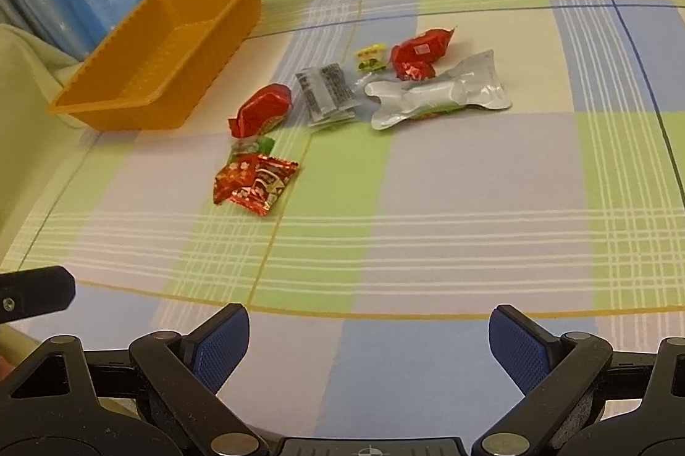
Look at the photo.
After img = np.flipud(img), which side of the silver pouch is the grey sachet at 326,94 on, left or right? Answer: left
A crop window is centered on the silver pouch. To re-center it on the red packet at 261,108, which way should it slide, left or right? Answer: left
